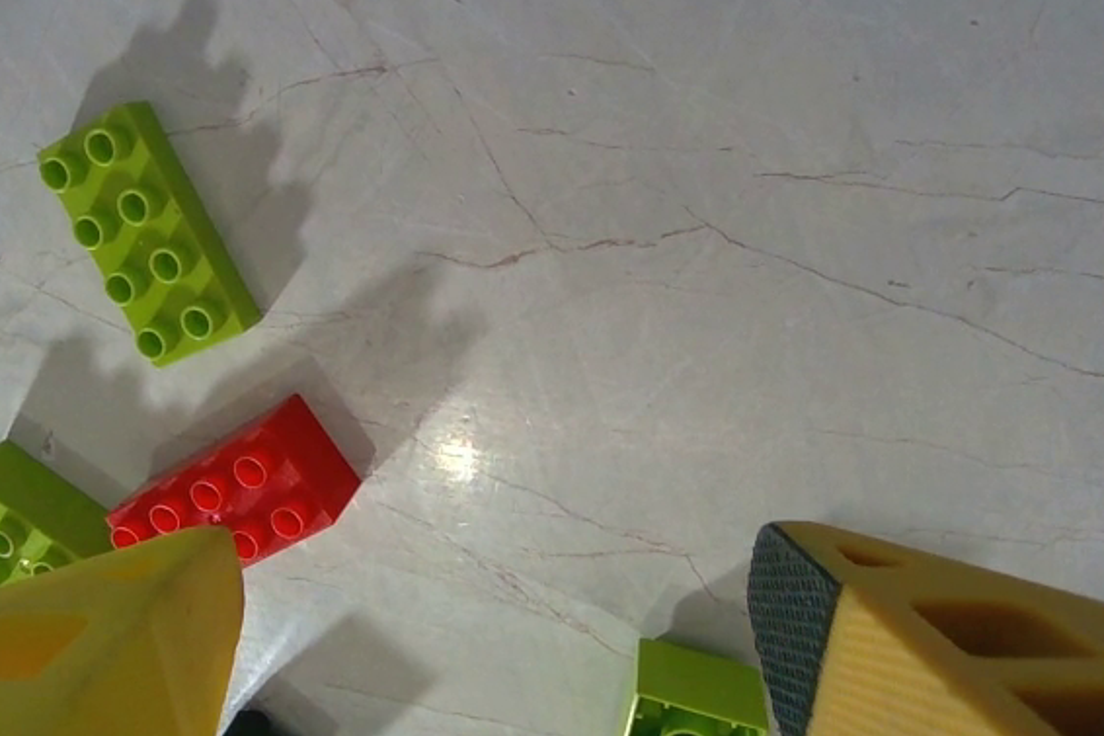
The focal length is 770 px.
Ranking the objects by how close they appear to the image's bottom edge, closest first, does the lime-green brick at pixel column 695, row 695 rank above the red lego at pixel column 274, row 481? yes
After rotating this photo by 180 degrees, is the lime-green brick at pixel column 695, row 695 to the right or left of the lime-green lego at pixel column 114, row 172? left
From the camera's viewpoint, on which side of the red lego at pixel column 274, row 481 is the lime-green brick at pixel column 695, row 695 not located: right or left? left
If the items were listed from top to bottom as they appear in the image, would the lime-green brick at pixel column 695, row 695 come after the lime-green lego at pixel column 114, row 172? yes
